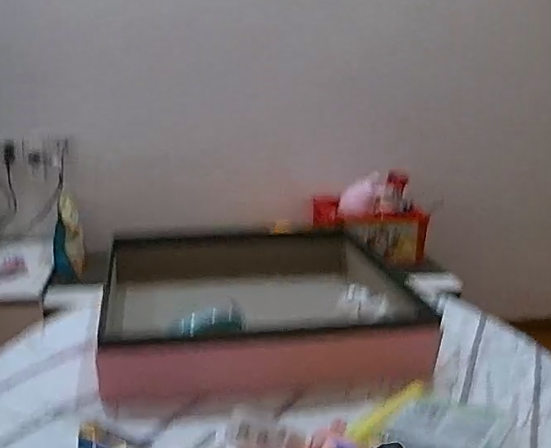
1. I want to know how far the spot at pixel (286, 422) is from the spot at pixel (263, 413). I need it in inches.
0.8 inches
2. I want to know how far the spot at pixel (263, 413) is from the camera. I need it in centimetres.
35.6 centimetres
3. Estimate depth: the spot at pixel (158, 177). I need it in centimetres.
152.6 centimetres
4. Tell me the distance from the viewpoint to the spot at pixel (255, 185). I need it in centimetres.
160.5 centimetres
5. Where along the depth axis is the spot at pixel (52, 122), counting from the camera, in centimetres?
140.3 centimetres
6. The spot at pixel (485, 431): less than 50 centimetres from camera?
Yes
